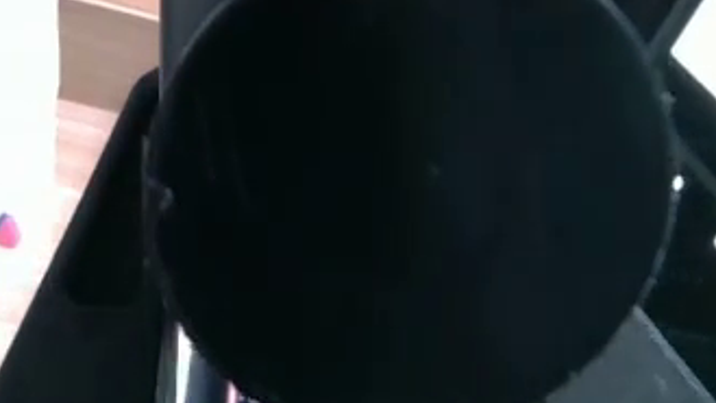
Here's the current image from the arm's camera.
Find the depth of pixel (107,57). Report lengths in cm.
Approx. 85.1 cm.

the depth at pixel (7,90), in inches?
Approx. 18.3 in.

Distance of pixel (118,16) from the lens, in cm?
Approx. 82.3 cm.

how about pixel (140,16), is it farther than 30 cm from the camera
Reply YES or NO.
YES.

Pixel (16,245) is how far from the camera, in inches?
Approx. 16.9 in.

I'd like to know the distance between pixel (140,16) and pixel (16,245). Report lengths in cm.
Approx. 47.6 cm.

